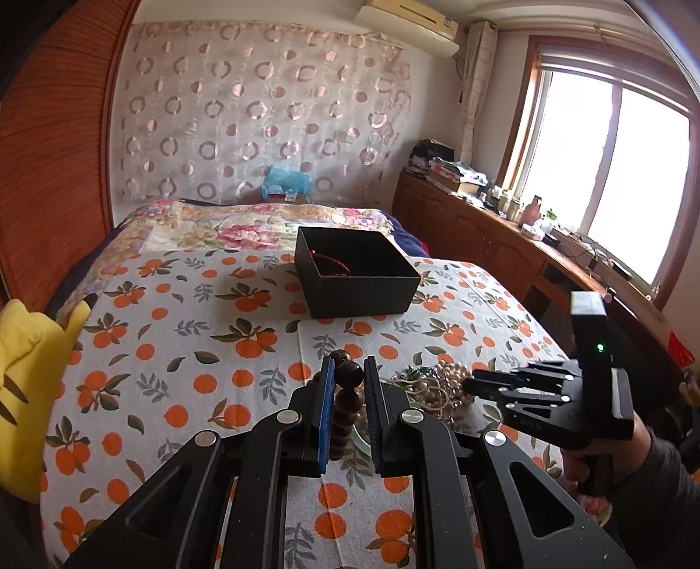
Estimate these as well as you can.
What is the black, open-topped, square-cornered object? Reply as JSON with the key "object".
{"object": "box"}
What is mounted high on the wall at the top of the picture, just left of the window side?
An air conditioner
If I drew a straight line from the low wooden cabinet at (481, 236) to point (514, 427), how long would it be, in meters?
1.58 meters
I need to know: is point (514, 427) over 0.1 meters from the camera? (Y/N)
Y
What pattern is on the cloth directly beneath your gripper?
Orange fruits and leaves
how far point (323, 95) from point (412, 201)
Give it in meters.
1.14 meters
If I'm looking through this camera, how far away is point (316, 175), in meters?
2.00 meters
